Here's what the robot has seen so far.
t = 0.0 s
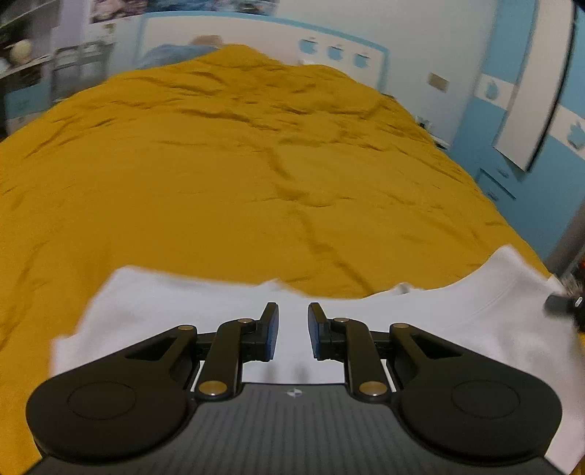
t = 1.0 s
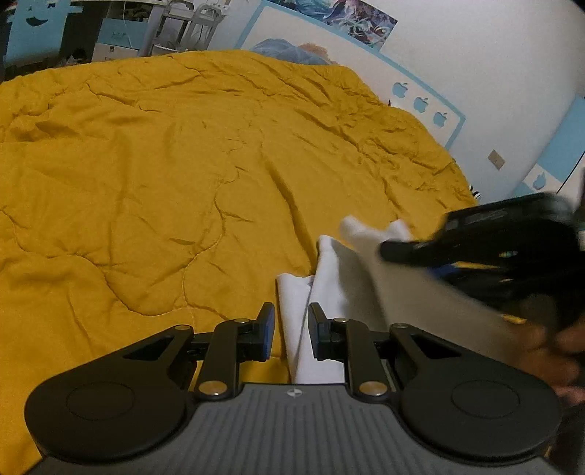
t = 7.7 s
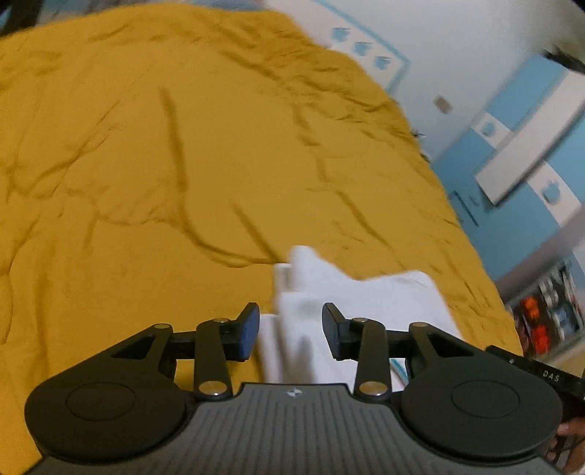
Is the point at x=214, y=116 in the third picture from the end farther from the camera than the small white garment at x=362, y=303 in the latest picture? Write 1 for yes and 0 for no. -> 1
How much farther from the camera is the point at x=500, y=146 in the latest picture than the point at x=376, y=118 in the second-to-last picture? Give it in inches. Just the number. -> 13.1
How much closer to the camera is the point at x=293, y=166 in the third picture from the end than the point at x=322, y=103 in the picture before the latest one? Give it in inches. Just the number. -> 21.0
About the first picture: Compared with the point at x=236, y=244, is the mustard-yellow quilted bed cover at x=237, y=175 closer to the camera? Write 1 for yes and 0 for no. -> 0
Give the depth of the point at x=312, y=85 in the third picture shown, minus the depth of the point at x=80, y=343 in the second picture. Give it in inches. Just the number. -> 32.6
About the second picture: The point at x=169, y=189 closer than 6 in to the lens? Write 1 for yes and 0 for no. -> 0
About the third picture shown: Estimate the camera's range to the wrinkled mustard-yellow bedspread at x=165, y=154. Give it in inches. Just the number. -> 10.9
